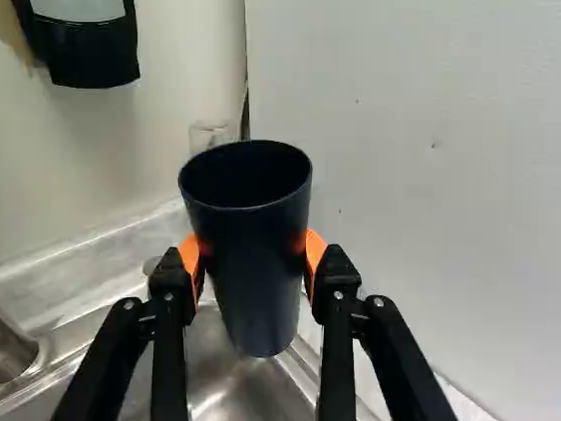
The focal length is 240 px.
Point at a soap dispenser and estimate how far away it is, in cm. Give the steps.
Pixel: (77, 14)
Edge pixels: (19, 21), (134, 2)
Size in the image = sqrt((134 - 19)^2 + (21 - 2)^2) = 117 px
Real size ≈ 10.7 cm
Distance from the camera = focal length * real size / size in the image = 240 * 10.7 / 117 = 21.9 cm
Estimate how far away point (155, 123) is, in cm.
39.0
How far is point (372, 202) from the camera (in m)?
0.280
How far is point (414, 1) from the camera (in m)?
0.190
